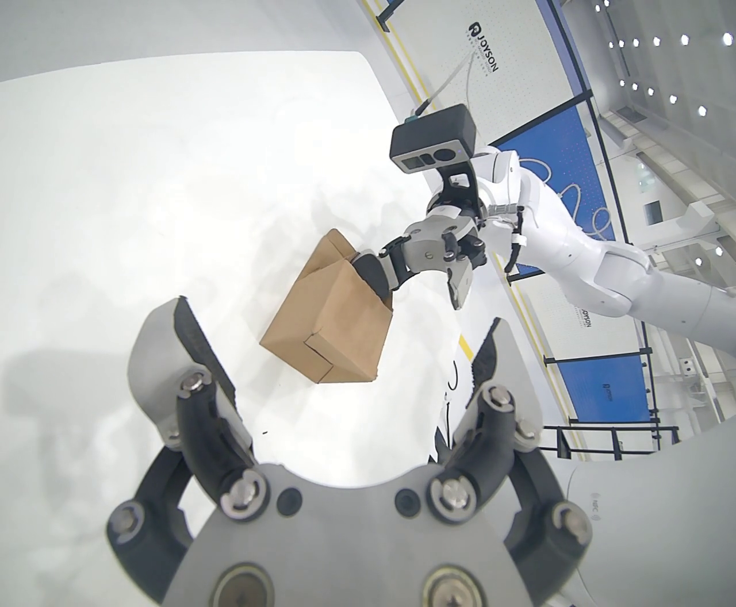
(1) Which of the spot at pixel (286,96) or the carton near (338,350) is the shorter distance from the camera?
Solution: the carton near (338,350)
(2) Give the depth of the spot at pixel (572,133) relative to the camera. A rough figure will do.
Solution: around 85in
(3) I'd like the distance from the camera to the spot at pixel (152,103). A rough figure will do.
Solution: around 9in
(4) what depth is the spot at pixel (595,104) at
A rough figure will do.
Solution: around 79in
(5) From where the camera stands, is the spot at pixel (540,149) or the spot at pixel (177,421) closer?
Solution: the spot at pixel (177,421)
